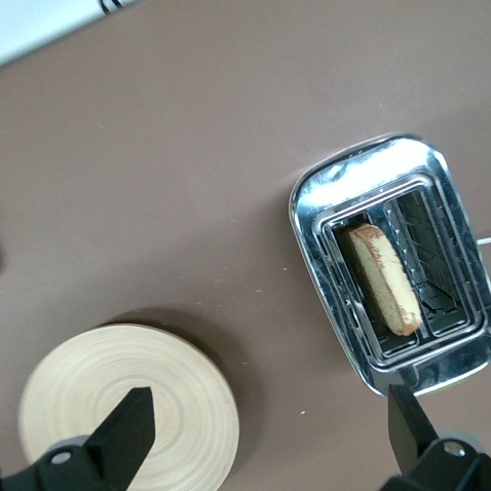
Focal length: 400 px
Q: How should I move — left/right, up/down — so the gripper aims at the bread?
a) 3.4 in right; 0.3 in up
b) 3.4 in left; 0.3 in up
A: a
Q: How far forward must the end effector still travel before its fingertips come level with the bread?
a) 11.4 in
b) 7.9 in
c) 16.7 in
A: b
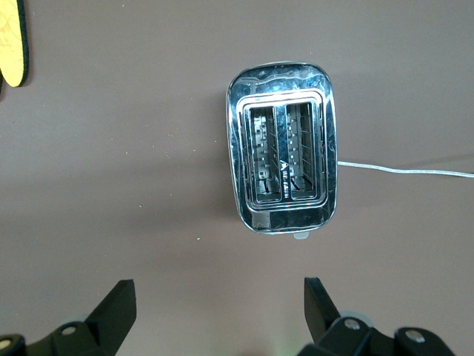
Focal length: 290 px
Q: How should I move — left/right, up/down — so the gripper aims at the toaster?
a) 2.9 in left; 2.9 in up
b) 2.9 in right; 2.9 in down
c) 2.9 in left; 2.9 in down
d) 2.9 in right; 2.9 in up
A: d
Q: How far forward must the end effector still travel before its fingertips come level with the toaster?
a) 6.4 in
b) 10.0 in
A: b
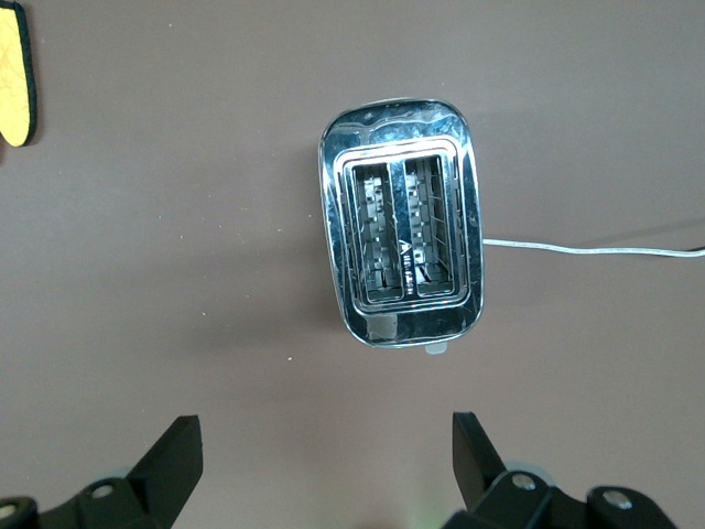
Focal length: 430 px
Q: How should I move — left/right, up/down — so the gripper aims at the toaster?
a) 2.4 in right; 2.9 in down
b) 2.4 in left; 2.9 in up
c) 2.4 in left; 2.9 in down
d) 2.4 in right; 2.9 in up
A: d
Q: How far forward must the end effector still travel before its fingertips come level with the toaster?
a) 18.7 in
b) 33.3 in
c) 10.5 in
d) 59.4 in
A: c
